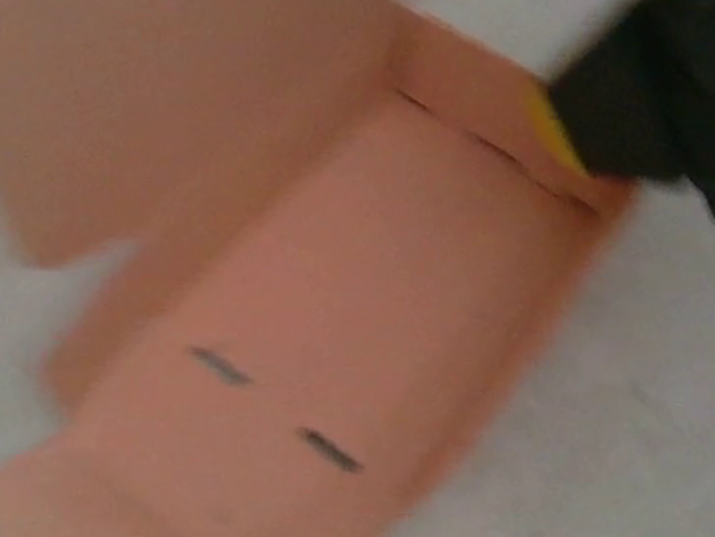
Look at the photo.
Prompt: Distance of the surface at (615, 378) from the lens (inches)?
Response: Its depth is about 11.0 in.

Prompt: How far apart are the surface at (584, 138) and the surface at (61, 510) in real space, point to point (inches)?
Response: That's roughly 7.9 in.

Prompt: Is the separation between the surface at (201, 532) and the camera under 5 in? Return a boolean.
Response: false

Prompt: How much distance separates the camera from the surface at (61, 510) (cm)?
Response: Approximately 22.0 cm.

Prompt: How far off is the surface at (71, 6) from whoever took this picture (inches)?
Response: 7.1 in or so.

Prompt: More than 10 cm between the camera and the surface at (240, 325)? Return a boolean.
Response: true

